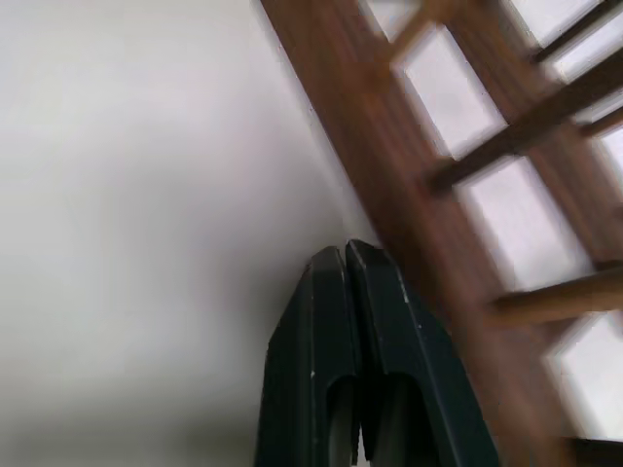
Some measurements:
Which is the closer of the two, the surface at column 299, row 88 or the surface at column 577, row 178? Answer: surface at column 299, row 88
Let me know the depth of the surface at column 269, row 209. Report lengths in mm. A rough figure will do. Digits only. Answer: 100
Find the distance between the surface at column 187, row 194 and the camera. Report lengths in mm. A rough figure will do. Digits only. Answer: 93
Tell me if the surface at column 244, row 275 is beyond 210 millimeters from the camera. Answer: no
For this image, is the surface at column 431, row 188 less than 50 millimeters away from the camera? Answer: no
